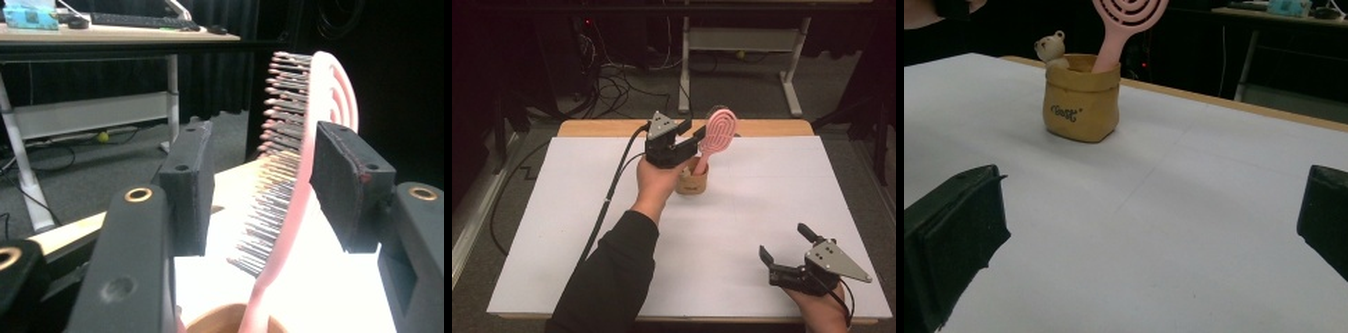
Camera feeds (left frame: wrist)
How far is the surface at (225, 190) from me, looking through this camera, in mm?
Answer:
445 millimetres
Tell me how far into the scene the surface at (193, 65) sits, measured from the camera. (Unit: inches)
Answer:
83 inches
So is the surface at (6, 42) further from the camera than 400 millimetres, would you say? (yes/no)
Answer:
yes
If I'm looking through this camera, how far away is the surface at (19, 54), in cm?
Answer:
82 centimetres
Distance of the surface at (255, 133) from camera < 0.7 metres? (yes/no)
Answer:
no
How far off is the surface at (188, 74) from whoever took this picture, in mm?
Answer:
2109 millimetres
